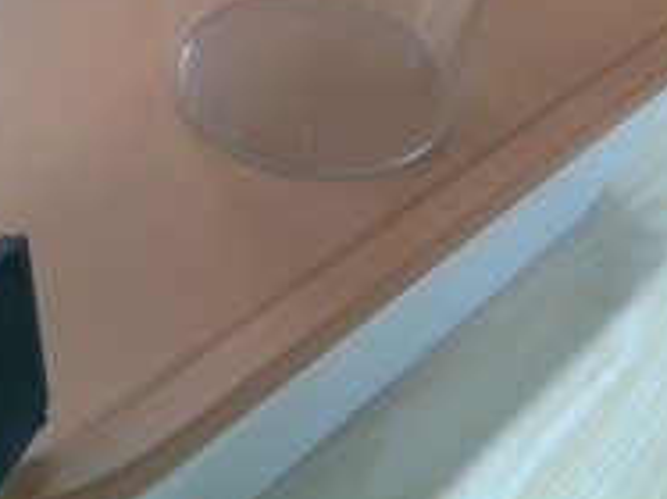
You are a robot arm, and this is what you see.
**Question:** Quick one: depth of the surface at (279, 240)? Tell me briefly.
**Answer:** 142 mm.

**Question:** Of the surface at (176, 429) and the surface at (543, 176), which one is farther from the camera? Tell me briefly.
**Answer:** The surface at (543, 176) is farther.

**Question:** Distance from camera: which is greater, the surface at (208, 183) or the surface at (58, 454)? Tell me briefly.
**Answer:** I'd go with the surface at (208, 183).

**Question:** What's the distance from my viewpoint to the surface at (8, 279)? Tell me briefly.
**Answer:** About 83 mm from the camera.

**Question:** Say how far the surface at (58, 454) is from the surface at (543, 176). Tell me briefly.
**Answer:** Straight line: 111 mm.

